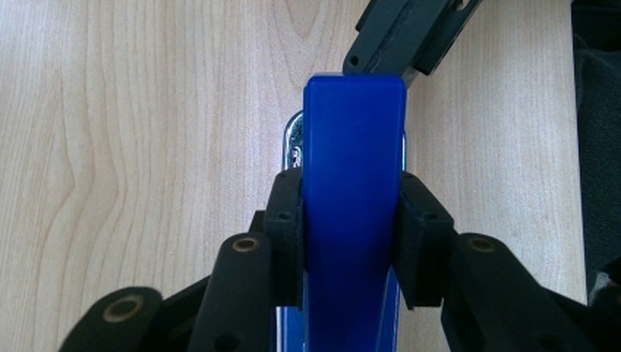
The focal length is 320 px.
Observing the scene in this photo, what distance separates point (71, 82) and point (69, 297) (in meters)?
0.112

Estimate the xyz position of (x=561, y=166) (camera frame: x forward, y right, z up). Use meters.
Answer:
(0.149, 0.118, 0.005)

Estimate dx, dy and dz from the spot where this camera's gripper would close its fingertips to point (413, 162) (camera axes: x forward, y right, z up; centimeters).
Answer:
(4.0, 4.0, 1.4)

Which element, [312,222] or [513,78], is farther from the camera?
[513,78]

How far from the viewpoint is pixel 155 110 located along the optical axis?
16.6 cm

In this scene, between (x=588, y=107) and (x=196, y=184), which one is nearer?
(x=196, y=184)

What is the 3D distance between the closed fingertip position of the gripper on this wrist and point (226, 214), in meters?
0.068

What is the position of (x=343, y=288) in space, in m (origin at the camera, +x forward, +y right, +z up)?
(0.076, 0.008, -0.027)

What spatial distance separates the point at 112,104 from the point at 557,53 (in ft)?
0.747

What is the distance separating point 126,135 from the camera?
0.165 metres

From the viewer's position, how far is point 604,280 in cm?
20.0

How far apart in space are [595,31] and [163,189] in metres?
0.341

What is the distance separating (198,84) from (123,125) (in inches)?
1.77

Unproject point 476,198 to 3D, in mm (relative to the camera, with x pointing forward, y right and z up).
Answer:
(150, 78, -11)

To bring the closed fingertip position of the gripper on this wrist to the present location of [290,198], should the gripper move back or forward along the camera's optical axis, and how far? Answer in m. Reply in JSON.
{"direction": "back", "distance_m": 0.039}

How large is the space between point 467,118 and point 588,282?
139mm

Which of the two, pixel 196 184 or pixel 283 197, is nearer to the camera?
pixel 283 197

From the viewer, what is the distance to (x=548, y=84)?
153 mm

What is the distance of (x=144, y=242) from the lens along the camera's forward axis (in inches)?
6.23

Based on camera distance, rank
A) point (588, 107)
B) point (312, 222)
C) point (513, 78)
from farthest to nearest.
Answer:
point (588, 107) → point (513, 78) → point (312, 222)

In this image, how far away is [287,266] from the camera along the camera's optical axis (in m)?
0.066

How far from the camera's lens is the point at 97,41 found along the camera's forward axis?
0.172 metres

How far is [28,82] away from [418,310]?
0.768 feet

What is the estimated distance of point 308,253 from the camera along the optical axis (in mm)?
74

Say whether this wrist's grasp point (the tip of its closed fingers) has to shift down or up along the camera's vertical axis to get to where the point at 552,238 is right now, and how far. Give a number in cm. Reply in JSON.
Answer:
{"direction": "down", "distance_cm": 2.1}

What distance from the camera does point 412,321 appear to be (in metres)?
0.146

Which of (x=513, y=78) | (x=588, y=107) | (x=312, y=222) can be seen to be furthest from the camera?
(x=588, y=107)
